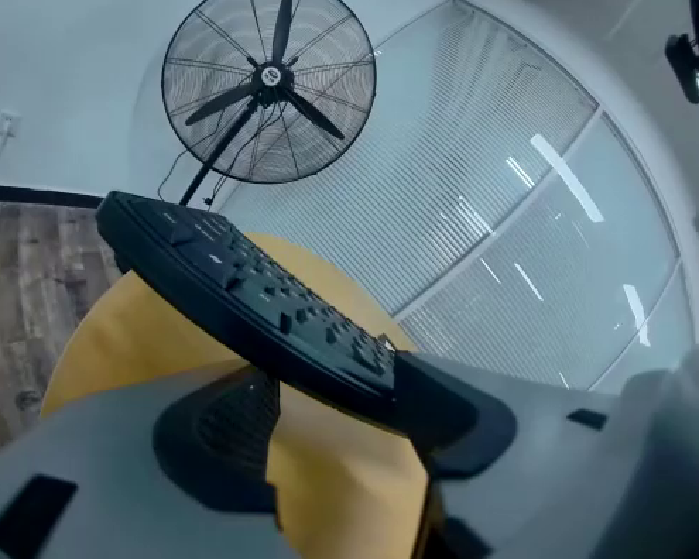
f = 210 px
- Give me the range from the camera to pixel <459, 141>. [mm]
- ~764 mm
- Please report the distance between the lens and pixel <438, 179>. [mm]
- ~816 mm
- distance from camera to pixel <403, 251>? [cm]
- ~89.9 cm
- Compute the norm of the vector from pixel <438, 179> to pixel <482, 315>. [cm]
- ~61.1 cm
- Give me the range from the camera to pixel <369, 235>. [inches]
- ~36.2 in
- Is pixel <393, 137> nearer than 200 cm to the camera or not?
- yep
